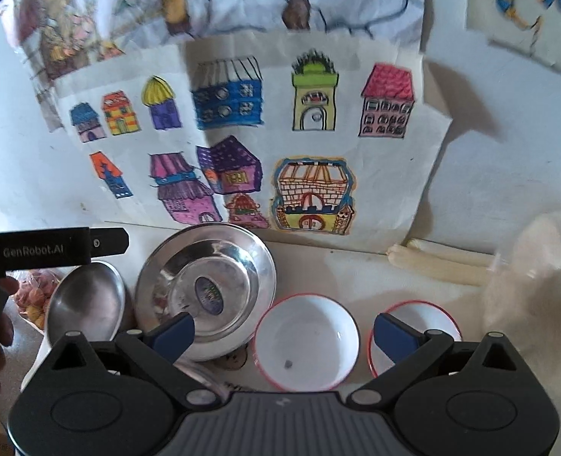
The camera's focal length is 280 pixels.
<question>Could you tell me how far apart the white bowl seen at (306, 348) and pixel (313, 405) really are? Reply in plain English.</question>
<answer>approx 0.195 m</answer>
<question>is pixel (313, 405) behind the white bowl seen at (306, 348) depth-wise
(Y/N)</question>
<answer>N</answer>
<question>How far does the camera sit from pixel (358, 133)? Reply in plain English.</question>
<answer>That's 0.199 m.</answer>
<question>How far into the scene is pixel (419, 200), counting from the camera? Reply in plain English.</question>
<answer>Estimated at 0.231 m.</answer>
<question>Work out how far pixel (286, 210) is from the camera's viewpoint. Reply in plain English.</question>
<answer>That's 0.280 m.</answer>
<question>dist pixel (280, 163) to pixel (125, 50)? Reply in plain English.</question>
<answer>It comes to 0.168 m.</answer>
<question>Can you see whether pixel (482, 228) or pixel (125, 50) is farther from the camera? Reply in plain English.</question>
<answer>That would be pixel (482, 228).</answer>
